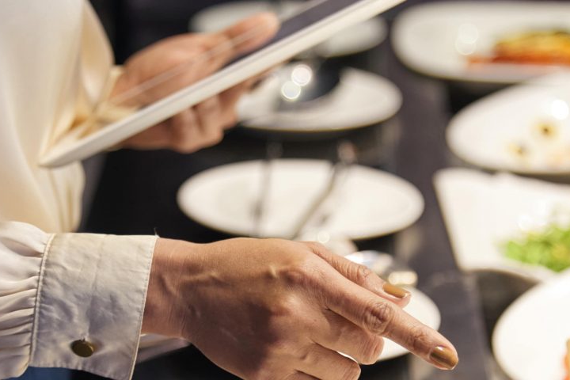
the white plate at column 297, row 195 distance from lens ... 44.1 inches
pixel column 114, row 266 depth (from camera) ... 27.3 inches
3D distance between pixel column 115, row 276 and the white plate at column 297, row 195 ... 17.2 inches
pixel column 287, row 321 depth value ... 26.0 inches
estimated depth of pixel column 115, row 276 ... 27.2 inches
